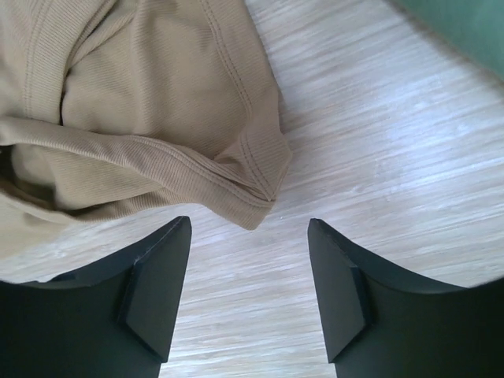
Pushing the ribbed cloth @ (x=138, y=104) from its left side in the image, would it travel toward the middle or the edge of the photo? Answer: the middle
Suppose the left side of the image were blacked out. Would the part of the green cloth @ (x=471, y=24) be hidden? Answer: no
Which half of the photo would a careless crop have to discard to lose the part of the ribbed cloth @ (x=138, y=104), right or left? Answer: left
